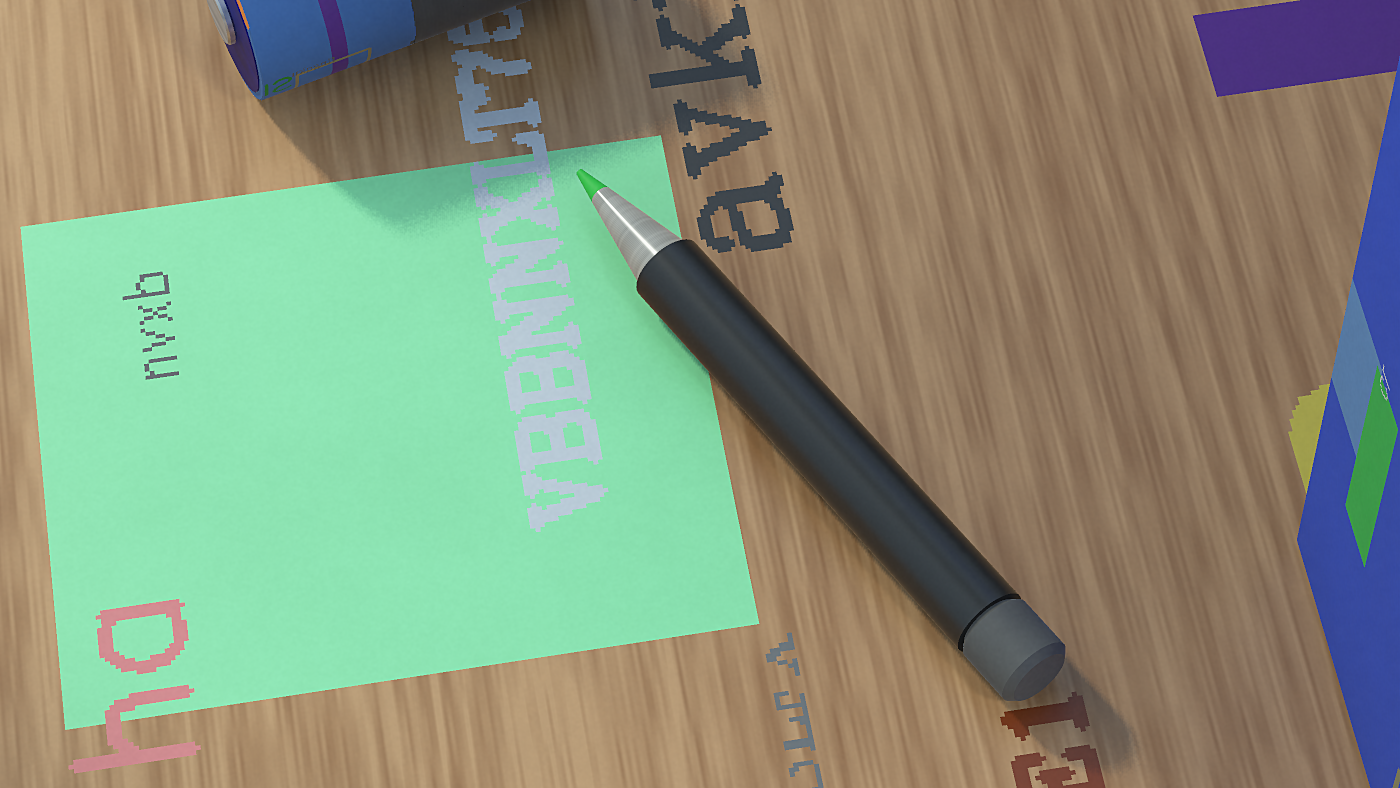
Depth to the pen at [835, 453], please.
Answer:
0.497 m
Depth to the point at [795, 361], please.
Answer:
0.506 m
Depth to the point at [1326, 334], please.
Answer:
0.518 m
Depth to the point at [212, 758], please.
Answer:
0.486 m
Depth to the point at [781, 522], please.
Answer:
0.503 m
Depth to the point at [669, 533], please.
Answer:
0.503 m
Using depth, how far is the pen at [835, 453] from the point at [1346, 680]?
Answer:
0.069 m
